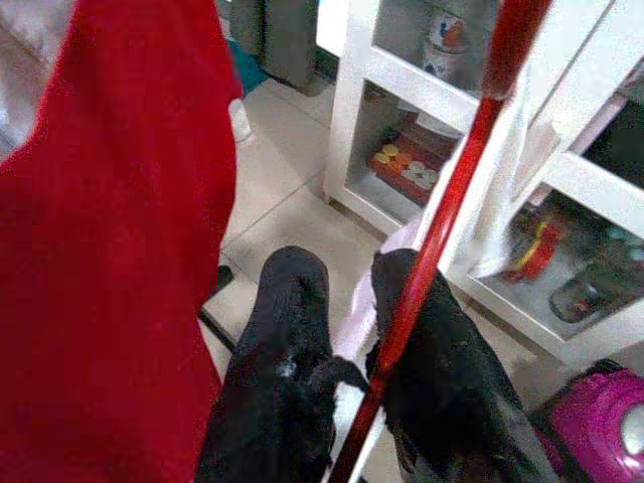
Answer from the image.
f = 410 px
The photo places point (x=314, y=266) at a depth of 9.1 cm.
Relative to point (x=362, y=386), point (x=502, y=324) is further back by 90.1 cm.
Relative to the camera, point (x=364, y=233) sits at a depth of 103.9 cm.
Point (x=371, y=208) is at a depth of 98.6 cm.
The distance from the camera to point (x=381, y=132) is 97.1 cm.
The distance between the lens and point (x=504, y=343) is 94.1 cm.
